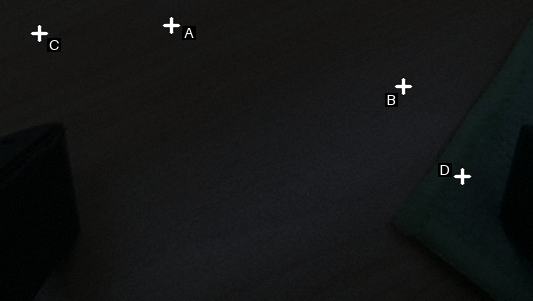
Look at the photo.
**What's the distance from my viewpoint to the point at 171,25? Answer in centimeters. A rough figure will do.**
Approx. 12 centimeters.

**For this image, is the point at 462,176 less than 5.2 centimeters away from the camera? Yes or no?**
No.

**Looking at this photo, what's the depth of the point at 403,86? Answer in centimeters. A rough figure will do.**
Approx. 11 centimeters.

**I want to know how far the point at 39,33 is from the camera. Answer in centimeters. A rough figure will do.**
Approx. 11 centimeters.

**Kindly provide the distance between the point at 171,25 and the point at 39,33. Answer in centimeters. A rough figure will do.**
Approx. 3 centimeters.

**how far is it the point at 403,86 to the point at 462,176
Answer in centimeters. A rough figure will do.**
Approx. 3 centimeters.

